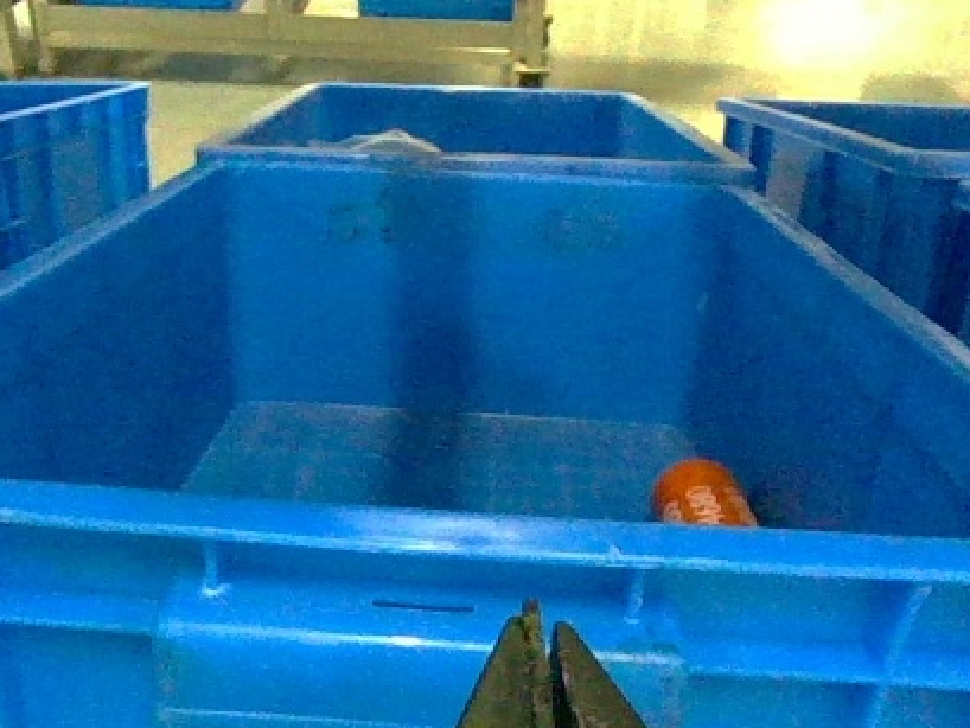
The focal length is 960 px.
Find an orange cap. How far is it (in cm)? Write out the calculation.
Location: (698, 494)
Edges: (653, 490), (743, 494)
Apparent span = sqrt((743 - 653)^2 + (494 - 490)^2) = 90 px
True span ≈ 4.3 cm
Depth = focal length * true span / apparent span = 960 * 4.3 / 90 = 45.9 cm
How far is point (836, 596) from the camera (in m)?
0.187
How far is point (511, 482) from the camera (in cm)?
54.4
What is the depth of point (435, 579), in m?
0.190
